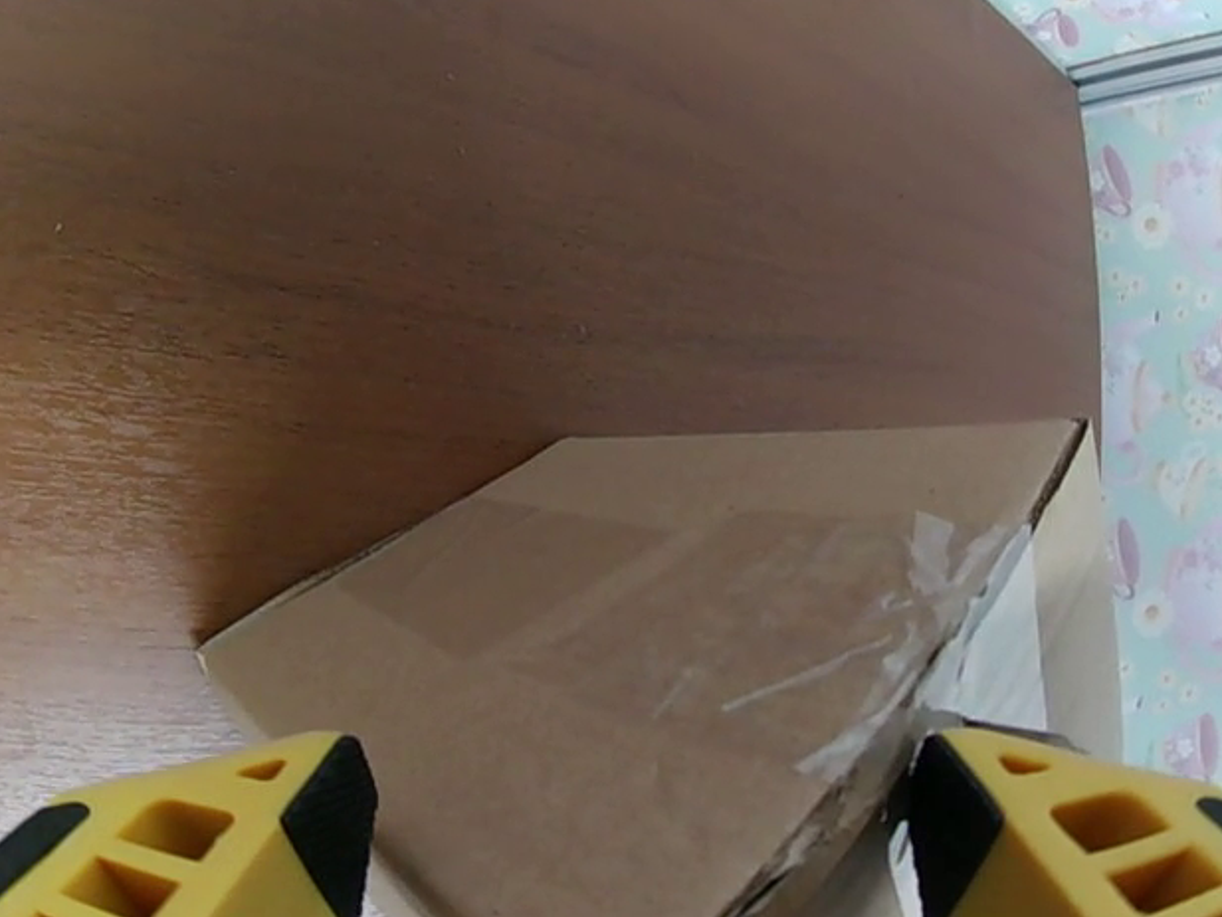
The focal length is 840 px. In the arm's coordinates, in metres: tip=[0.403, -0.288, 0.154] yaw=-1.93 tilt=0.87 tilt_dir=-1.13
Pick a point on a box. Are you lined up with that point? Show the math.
Box: at (630, 680)
Where the gripper would land if lowered vertically: (668, 763)
Error right in the picture ≈ 0.011 m (as if seen from straight overhead; perspective puts the point's pixel left of the landing spot)
Error up in the picture ≈ 0.004 m
Picture right, in the arm's axes = (cos(yaw), sin(yaw)) = (cos(-1.93), sin(-1.93)) = (-0.352, -0.936)
Picture up, in the arm's axes = (-sin(yaw), cos(yaw)) = (0.936, -0.352)
Move = error right · picture right + error up · picture up = 0.011 · (-0.352, -0.936) + 0.004 · (0.936, -0.352) = (0.000, -0.012) m
Goal = tip + move = (0.403, -0.288) + (0.000, -0.012) = (0.403, -0.300) m
Distance to move = √(0.000² + (-0.012)²) = 0.012 m
Lined up (within 0.02 m)? 0.012 < 0.02, so yes
